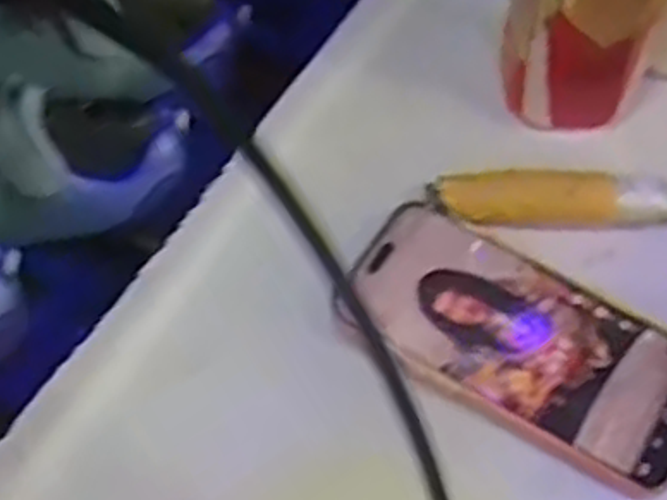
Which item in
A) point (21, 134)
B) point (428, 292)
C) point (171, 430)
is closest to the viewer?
point (171, 430)

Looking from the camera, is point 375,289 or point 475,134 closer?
point 375,289

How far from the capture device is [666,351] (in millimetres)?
471

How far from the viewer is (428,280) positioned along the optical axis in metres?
0.48

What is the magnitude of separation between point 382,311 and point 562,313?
82 millimetres

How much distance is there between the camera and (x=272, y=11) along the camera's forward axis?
69.5 centimetres

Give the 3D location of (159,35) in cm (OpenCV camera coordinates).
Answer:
(-9.6, -11.8, 59.5)

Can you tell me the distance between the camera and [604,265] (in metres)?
0.51

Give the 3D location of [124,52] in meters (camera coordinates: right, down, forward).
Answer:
(-0.115, -0.108, 0.595)

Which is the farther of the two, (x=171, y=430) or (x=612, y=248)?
(x=612, y=248)

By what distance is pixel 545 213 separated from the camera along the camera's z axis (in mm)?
504

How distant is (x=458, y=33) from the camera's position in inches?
22.77

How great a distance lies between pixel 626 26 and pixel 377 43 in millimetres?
134

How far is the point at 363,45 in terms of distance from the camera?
566mm

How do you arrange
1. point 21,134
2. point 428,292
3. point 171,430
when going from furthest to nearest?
point 21,134, point 428,292, point 171,430

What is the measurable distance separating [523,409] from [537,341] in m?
0.03

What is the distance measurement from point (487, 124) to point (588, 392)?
18.0cm

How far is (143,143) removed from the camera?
0.55 m

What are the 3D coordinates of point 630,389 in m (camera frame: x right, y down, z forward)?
(0.129, 0.060, 0.457)

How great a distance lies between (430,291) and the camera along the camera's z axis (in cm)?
47.9

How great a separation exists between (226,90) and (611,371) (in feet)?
0.96

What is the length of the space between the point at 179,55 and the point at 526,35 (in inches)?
7.69

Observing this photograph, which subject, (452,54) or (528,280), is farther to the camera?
(452,54)
